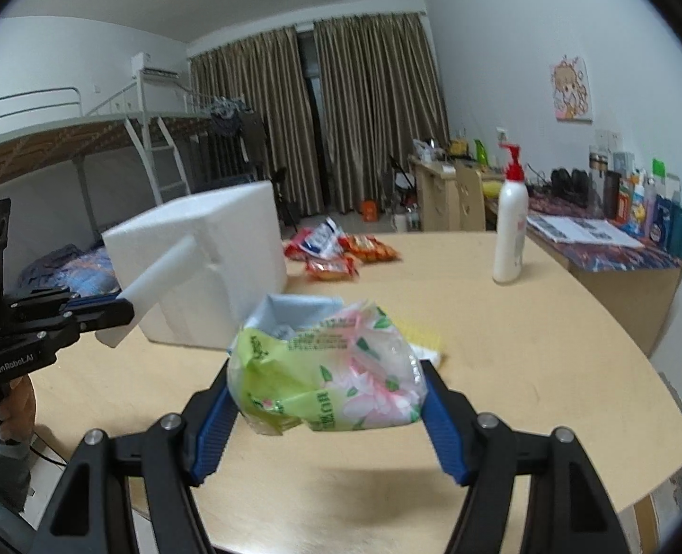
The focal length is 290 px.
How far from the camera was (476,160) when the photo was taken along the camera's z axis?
2.306m

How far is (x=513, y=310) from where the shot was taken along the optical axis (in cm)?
32.3

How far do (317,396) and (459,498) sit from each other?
153 mm

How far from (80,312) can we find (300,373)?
0.161 metres

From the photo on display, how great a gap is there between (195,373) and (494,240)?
0.579m

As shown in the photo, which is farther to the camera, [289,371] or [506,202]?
[506,202]

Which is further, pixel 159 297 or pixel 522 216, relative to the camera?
pixel 522 216

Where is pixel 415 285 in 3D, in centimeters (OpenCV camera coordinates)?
(10.7, 1.3, 40.9)

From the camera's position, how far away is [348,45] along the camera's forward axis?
110.26 inches

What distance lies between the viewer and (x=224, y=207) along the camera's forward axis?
0.266 meters

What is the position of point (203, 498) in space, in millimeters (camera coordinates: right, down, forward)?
(-99, 163, 149)

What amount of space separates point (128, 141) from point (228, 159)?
167.6cm

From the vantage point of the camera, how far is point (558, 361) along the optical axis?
0.763 ft

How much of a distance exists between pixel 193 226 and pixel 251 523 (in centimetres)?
25.1

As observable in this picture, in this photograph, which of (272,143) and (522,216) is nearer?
(522,216)

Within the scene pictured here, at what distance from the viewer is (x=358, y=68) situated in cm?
294.4

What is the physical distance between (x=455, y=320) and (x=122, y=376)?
0.417 m

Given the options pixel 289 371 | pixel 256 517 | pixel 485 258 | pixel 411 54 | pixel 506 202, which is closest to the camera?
pixel 289 371

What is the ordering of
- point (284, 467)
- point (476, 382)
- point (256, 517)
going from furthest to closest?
point (476, 382) > point (284, 467) > point (256, 517)

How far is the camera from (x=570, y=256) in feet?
1.458

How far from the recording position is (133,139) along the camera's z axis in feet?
4.615

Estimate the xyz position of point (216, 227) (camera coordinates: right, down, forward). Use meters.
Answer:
(-0.117, -0.047, 0.254)

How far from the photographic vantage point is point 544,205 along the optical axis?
2.626 feet
